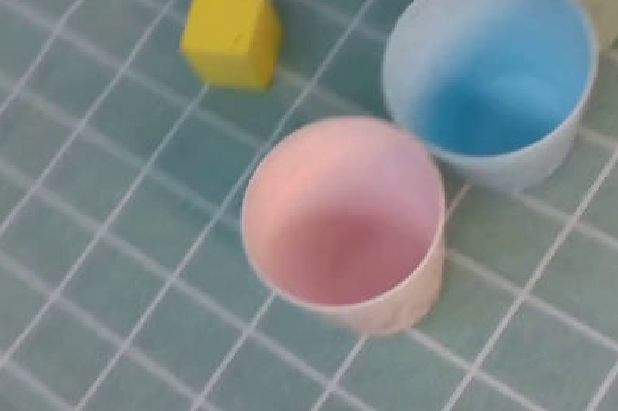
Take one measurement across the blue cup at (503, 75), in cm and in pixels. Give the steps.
Actual size: about 8.0 cm
Opposite edges: (410, 5), (576, 129)
Size in the image = sqrt((576 - 410)^2 + (129 - 5)^2) = 207 px
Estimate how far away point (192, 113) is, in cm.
49.1
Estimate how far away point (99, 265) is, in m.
0.479
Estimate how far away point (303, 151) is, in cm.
37.8
